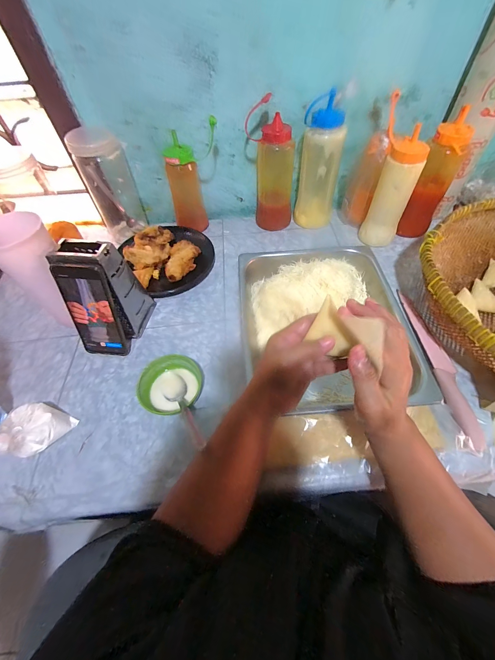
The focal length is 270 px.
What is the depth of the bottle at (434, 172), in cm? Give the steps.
Edge pixels: (466, 105), (414, 237)
True size parallel to the image plane ≈ 28.9 cm
Size in the image = sqrt((466 - 414)^2 + (237 - 105)^2) = 142 px
Depth = focal length * true size / size in the image = 270 * 28.9 / 142 = 55.0 cm
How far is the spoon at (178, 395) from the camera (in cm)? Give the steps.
Edge pixels: (172, 371), (198, 450)
True size parallel to the image plane ≈ 12.0 cm
Size in the image = sqrt((198 - 172)^2 + (450 - 371)^2) = 83 px
Depth = focal length * true size / size in the image = 270 * 12.0 / 83 = 39.0 cm
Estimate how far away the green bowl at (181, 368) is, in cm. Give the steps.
Edge pixels: (137, 384), (203, 384)
True size parallel to the image plane ≈ 10.4 cm
Size in the image = 203 - 137 = 66 px
Depth = focal length * true size / size in the image = 270 * 10.4 / 66 = 42.5 cm
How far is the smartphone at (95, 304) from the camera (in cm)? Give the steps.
Edge pixels: (73, 265), (113, 355)
True size parallel to the image plane ≈ 15.8 cm
Size in the image = sqrt((113 - 73)^2 + (355 - 265)^2) = 98 px
Depth = focal length * true size / size in the image = 270 * 15.8 / 98 = 43.5 cm
